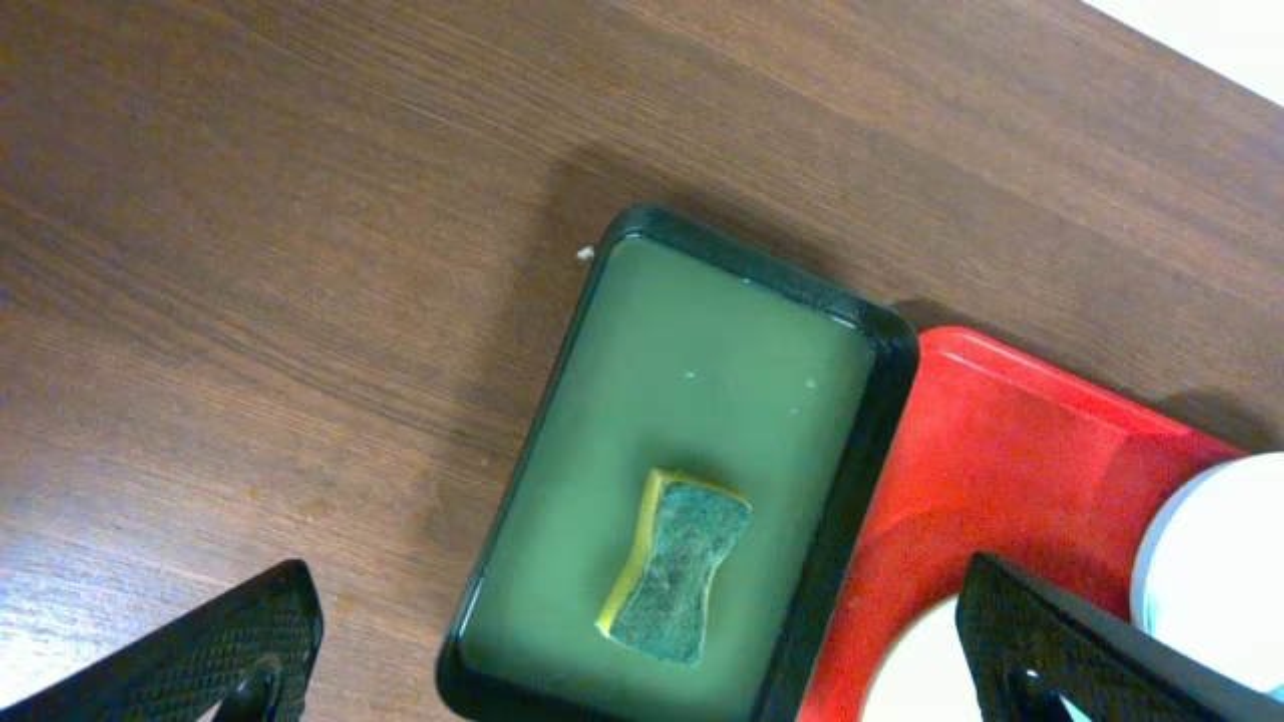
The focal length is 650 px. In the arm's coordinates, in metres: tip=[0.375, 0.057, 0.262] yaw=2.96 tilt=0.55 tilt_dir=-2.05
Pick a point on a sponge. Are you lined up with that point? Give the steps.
Sponge: at (675, 568)
Where the gripper would land: (555, 453)
Offset right in the picture ≈ 0.063 m
Offset up in the picture ≈ -0.060 m
Picture right, in the arm's axes = (cos(yaw), sin(yaw)) = (cos(2.96), sin(2.96)) = (-0.984, 0.181)
Picture up, in the arm's axes = (-sin(yaw), cos(yaw)) = (-0.181, -0.984)
Move = offset right × picture right + offset up × picture up = 0.063 × (-0.984, 0.181) + (-0.060) × (-0.181, -0.984) = (-0.051, 0.070) m
Goal = tip + move = (0.375, 0.057) + (-0.051, 0.070) = (0.324, 0.127) m
Distance to move = √((-0.051)² + 0.070²) = 0.087 m
Lined up (within 0.02 m)? 0.087 ≥ 0.02, so no
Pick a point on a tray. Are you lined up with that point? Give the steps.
Tray: at (562, 420)
Where the gripper would land: (555, 453)
Offset right in the picture ≈ 0.004 m
Offset up in the picture ≈ 0.018 m
Picture right, in the arm's axes = (cos(yaw), sin(yaw)) = (cos(2.96), sin(2.96)) = (-0.984, 0.181)
Picture up, in the arm's axes = (-sin(yaw), cos(yaw)) = (-0.181, -0.984)
Move = offset right × picture right + offset up × picture up = 0.004 × (-0.984, 0.181) + 0.018 × (-0.181, -0.984) = (-0.007, -0.017) m
Goal = tip + move = (0.375, 0.057) + (-0.007, -0.017) = (0.368, 0.040) m
Distance to move = √((-0.007)² + (-0.017)²) = 0.018 m
Lined up (within 0.02 m)? 0.018 < 0.02, so yes
